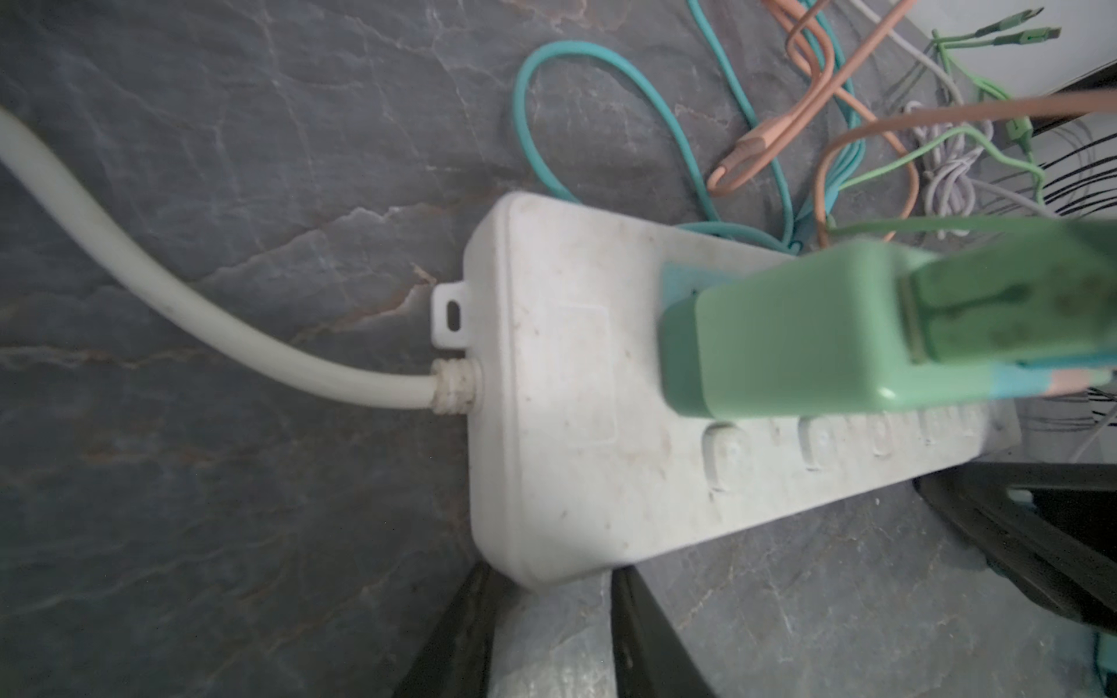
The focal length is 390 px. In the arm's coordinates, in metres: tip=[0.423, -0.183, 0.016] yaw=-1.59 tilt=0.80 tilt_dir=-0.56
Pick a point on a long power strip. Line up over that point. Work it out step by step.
Long power strip: at (607, 481)
Going straight down, the gripper lands at: (530, 567)
Offset right in the picture ≈ 0.003 m
Offset up in the picture ≈ 0.023 m
Picture right, in the arm's axes = (cos(yaw), sin(yaw)) = (cos(-1.59), sin(-1.59)) = (-0.019, -1.000)
Picture up, in the arm's axes = (-sin(yaw), cos(yaw)) = (1.000, -0.019)
Move = offset right * picture right + offset up * picture up = 0.003 * (-0.019, -1.000) + 0.023 * (1.000, -0.019) = (0.023, -0.003) m
Target = tip + move = (0.423, -0.183) + (0.023, -0.003) = (0.446, -0.186) m
Length of the move = sqrt(0.023^2 + (-0.003)^2) = 0.023 m
Lined up to begin with (within 0.02 m)? 0.023 >= 0.02, so no
